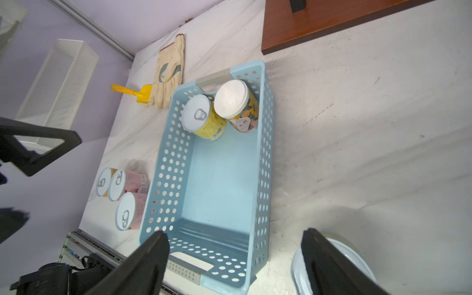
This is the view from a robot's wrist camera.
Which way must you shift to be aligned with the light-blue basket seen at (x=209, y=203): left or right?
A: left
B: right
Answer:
A
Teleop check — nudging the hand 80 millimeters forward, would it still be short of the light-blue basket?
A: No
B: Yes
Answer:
B
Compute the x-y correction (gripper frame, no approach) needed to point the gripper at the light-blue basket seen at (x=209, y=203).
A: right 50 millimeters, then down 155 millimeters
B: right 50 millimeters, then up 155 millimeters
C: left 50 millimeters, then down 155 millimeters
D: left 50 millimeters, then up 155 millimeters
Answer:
C
